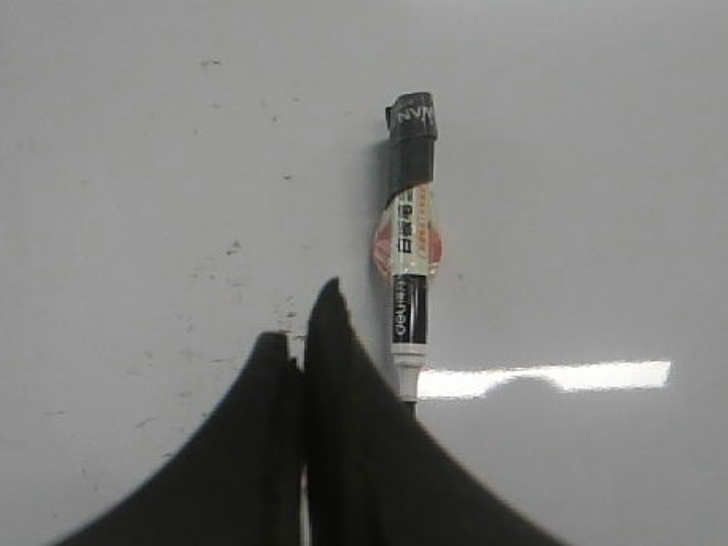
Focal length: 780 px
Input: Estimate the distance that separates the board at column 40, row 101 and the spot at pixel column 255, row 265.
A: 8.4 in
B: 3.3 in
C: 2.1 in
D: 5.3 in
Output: D
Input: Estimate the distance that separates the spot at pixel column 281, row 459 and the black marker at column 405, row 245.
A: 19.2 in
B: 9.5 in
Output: B
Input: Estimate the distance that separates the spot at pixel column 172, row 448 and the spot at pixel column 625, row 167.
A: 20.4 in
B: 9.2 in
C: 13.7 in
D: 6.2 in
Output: B
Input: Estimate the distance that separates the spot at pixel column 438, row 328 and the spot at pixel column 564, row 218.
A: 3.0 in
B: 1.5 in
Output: A
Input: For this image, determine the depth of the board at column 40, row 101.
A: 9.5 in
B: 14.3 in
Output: B
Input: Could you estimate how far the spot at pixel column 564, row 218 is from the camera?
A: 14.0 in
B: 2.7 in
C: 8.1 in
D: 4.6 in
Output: A
